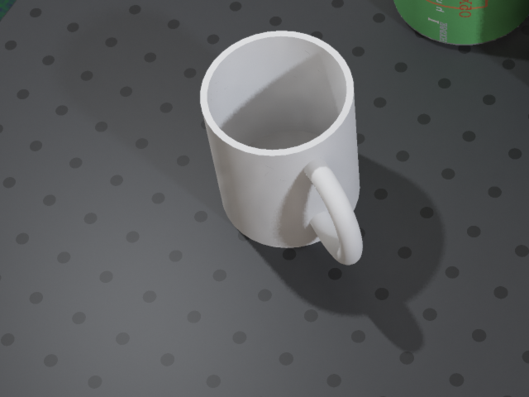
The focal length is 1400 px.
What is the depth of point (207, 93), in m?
0.612
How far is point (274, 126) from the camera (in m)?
0.681
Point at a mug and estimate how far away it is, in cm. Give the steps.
Pixel: (279, 113)
Edge pixels: (273, 32), (286, 247)
Apparent size = sqrt((286 - 273)^2 + (247 - 32)^2) = 215 px
Real size: about 10.1 cm
Distance from the camera = focal length * real size / apparent size = 1400 * 10.1 / 215 = 65.8 cm
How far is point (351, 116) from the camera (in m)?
0.606
